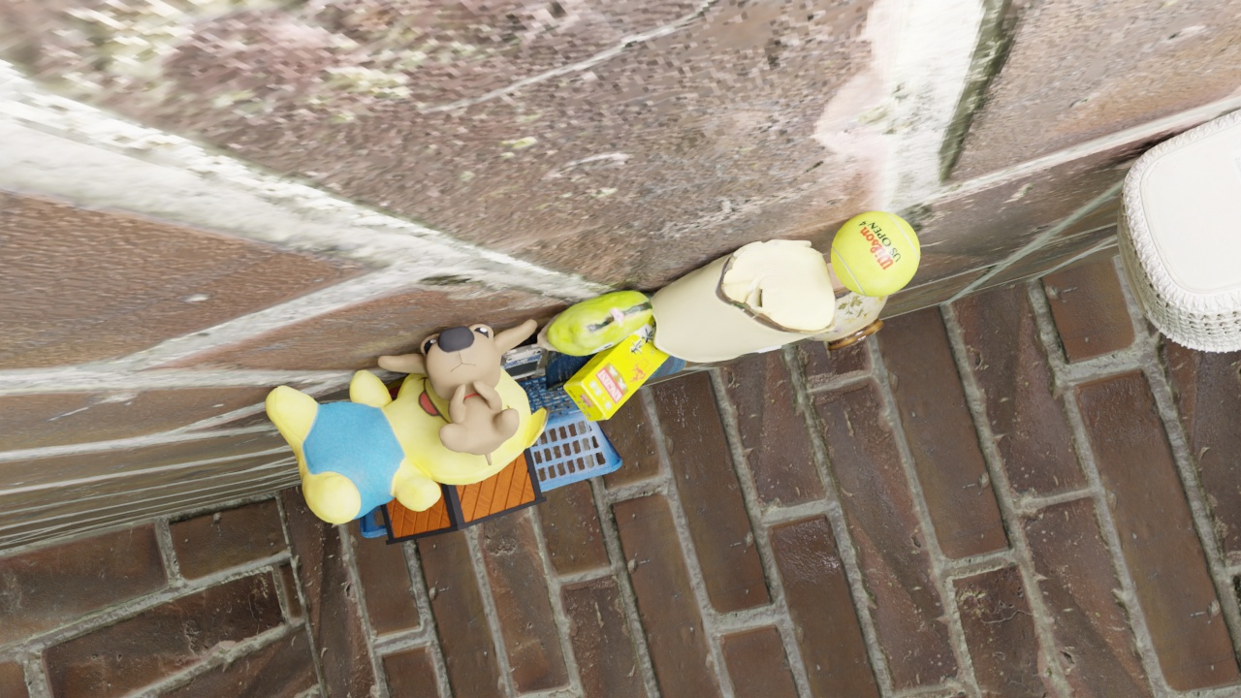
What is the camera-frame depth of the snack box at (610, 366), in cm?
76.9
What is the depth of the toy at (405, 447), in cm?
78.0
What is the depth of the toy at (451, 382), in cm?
70.5
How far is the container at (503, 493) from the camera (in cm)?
128.8
